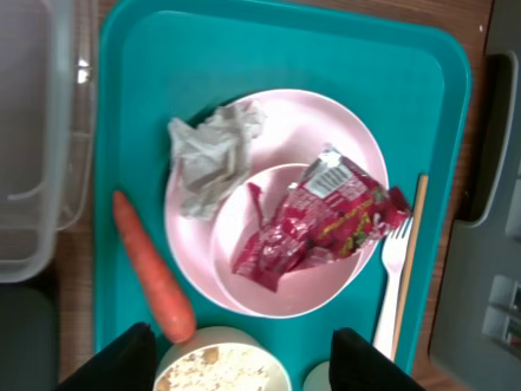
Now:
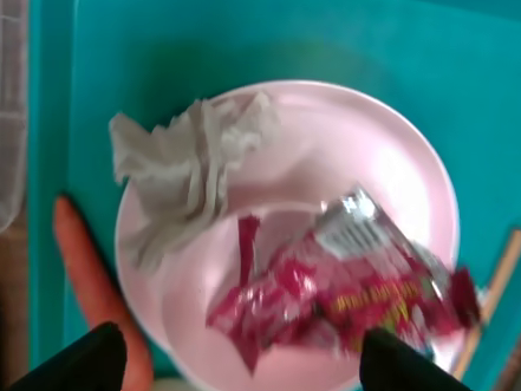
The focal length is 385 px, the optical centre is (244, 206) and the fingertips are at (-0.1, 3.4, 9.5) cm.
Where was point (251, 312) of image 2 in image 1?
[264, 254]
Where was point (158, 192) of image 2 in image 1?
[203, 168]
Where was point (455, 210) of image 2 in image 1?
[382, 159]
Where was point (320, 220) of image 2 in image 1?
[307, 173]
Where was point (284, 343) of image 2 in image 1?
[292, 271]
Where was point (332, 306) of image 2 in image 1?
[320, 234]
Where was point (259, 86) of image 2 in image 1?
[253, 96]
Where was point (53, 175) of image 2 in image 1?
[110, 177]
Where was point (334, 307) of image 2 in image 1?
[322, 234]
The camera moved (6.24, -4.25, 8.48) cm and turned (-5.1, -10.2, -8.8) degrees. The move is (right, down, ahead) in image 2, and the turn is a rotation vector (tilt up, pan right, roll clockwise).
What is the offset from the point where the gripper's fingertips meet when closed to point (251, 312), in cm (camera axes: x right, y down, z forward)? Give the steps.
Same point in image 1: (264, 254)
Lens distortion: small
Without the rotation = (264, 254) rotated by (5.1, 10.2, 8.8) degrees = (328, 228)
Disparity in y = 228 - 312 = -84 px
Pixels from centre = 228 - 206 = 22 px
Depth = (focal length * move down - pixels from centre * move ahead) / disparity = (385 * (-4.25) - 22 * 8.48) / (-84) = (-1636.25 - 186.56) / (-84) = -1822.81 / (-84) = 21.7 cm
Right of the camera = (x - centre x) * depth / focal length = (251 - 244) * 21.7 / 385 = 0.4 cm
Down from the camera = (y - centre y) * depth / focal length = (312 - 206) * 21.7 / 385 = 6.0 cm
From the fingertips = (right, down, depth) - fingertips = (0.4, 6.0, 21.7) - (-0.1, 3.4, 9.5) = (0.5, 2.6, 12.2) cm
Would closing now pinch that exact spot? no
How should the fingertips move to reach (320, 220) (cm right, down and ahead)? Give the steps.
Same point in image 1: (307, 173)
Lens distortion: small
Without the rotation = (307, 173) rotated by (5.1, 10.2, 8.8) degrees = (389, 152)
Disparity in x = 389 - 320 = 69 px
Pixels from centre = 389 - 244 = 145 px
Depth = (focal length * move right - pixels from centre * move ahead) / disparity = (385 * 6.24 - 145 * 8.48) / 69 = (2402.4 - 1229.6) / 69 = 1172.8 / 69 = 17.0 cm
Right of the camera = (x - centre x) * depth / focal length = (320 - 244) * 17.0 / 385 = 3.4 cm
Down from the camera = (y - centre y) * depth / focal length = (220 - 206) * 17.0 / 385 = 0.6 cm
From the fingertips = (right, down, depth) - fingertips = (3.4, 0.6, 17.0) - (-0.1, 3.4, 9.5) = (3.5, -2.8, 7.5) cm
Would closing now pinch that exact spot? no
